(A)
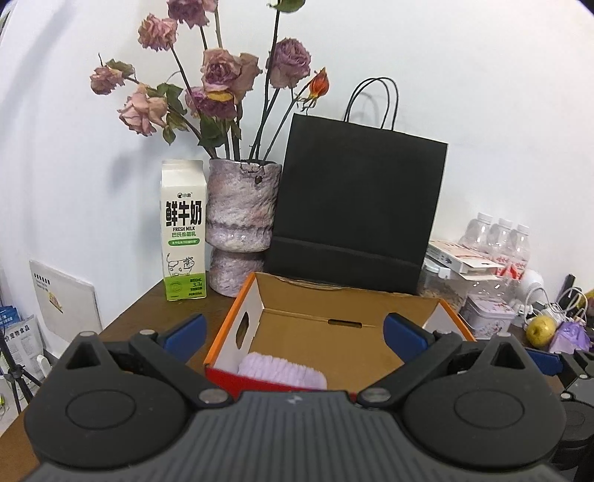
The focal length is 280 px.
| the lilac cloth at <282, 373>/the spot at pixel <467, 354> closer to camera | The spot at pixel <467, 354> |
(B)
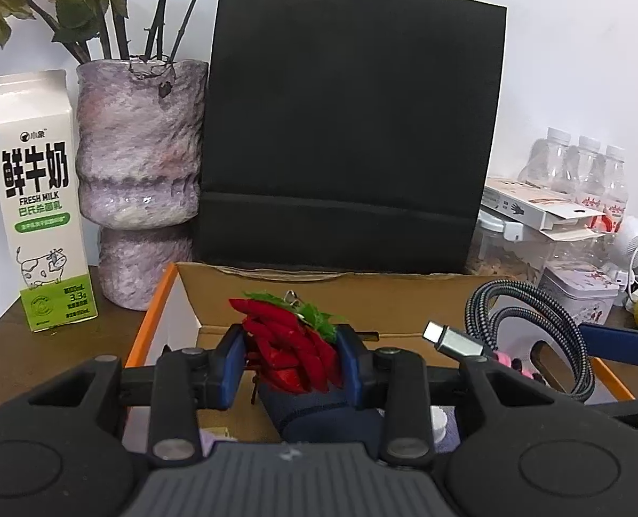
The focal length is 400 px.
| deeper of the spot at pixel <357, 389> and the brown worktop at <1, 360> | The brown worktop at <1, 360> |
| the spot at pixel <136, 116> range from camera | 278 mm |
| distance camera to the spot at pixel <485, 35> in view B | 279 mm |
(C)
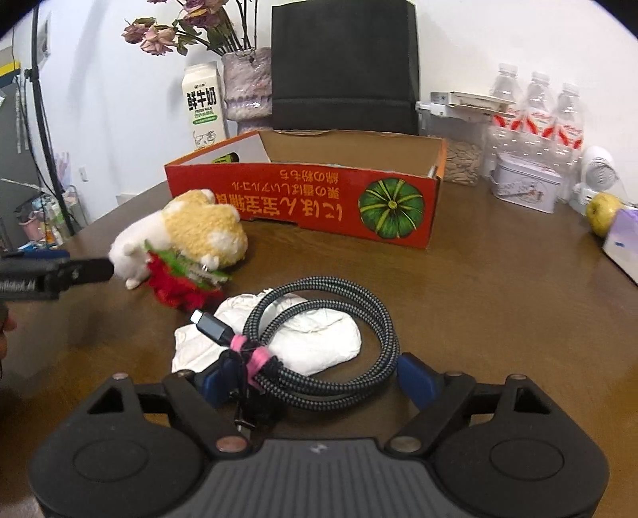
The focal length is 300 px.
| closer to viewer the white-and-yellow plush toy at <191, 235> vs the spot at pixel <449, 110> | The white-and-yellow plush toy at <191, 235> |
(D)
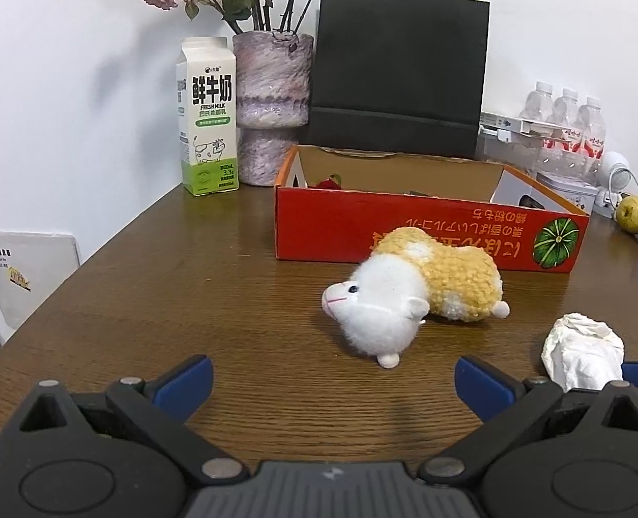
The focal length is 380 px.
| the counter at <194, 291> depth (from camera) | 303 mm |
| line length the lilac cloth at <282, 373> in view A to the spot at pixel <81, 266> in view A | 753 mm |
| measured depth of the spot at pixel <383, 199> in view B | 344 mm |
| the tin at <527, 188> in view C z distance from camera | 339 mm |
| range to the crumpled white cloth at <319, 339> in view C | 151 mm |
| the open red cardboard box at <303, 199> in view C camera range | 277 mm |
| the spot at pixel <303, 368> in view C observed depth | 144 mm |
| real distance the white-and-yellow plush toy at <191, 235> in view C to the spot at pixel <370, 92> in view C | 360 mm |
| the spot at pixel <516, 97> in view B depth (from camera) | 424 mm |
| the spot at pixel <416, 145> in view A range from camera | 374 mm |
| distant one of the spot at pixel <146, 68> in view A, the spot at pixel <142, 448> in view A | The spot at pixel <146, 68> in view A |
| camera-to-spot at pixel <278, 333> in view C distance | 155 mm |
